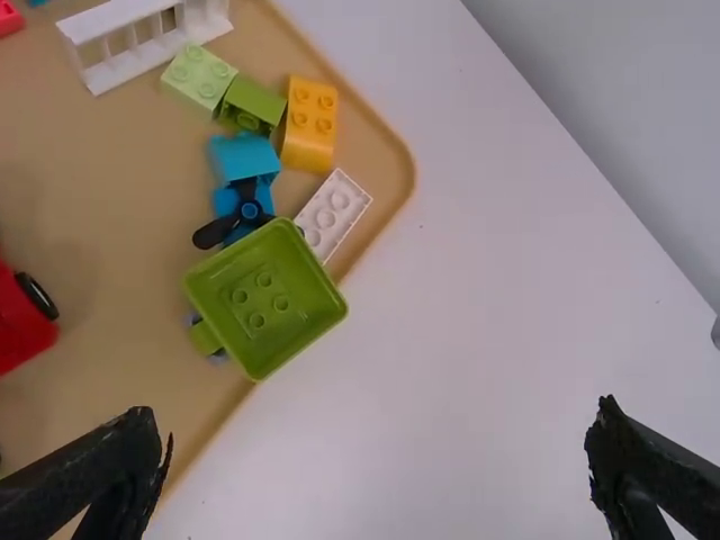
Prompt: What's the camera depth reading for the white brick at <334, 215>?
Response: 0.283 metres

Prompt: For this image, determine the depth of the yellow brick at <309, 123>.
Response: 0.276 metres

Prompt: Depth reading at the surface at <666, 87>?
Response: 0.347 metres

